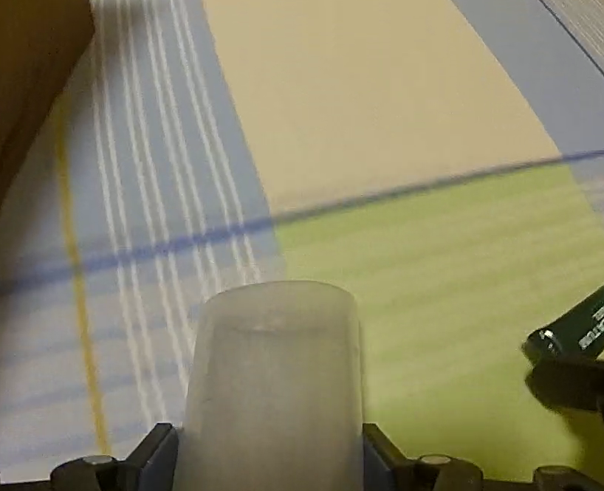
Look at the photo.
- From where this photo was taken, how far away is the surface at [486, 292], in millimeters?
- 203mm.
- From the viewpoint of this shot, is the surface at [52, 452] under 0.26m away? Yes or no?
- Yes.
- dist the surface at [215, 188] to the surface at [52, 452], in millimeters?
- 115mm.
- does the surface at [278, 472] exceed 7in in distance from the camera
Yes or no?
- No.
